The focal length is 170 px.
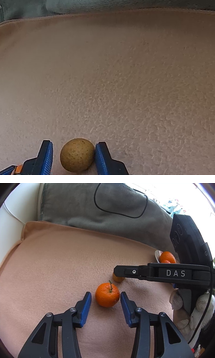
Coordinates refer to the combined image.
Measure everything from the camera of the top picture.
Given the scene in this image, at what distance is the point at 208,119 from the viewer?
0.110m

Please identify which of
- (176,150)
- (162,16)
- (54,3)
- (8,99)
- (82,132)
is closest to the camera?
(176,150)

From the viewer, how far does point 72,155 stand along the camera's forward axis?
0.113 meters

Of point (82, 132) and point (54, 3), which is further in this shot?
point (54, 3)

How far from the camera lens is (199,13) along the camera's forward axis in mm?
148

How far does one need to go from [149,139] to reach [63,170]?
7.5cm

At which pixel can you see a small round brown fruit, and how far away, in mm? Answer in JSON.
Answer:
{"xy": [77, 154], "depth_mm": 113}

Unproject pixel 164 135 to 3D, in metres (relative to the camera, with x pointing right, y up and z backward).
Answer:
(0.043, -0.033, -0.117)

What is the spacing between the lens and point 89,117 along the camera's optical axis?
0.480 feet

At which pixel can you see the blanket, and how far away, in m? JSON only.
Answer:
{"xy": [127, 80], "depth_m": 0.152}

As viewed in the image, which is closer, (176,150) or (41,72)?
(176,150)

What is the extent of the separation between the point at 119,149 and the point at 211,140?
2.79 inches

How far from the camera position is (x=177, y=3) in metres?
0.149

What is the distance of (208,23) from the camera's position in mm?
143

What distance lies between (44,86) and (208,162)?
17.7cm

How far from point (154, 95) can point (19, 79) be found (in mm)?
175

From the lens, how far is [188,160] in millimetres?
102

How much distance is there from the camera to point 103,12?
20.0 cm

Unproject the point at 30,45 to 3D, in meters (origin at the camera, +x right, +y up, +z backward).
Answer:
(-0.117, 0.067, -0.244)
